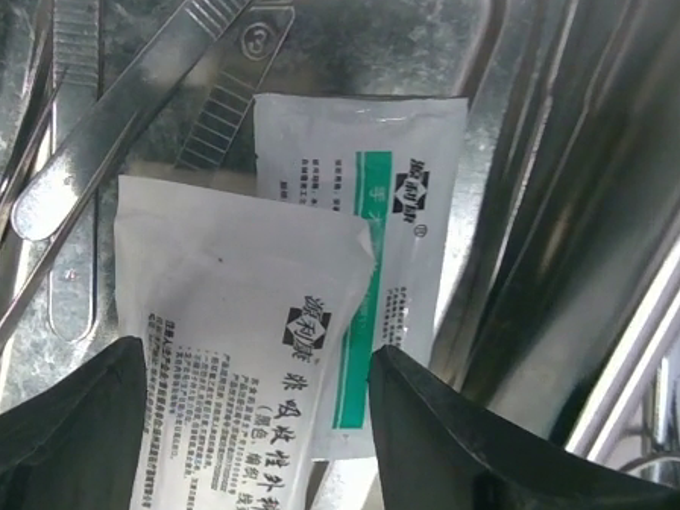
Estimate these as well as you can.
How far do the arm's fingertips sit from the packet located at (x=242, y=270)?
Measured from the fingertips, the packet located at (x=242, y=270) is 2.1cm away.
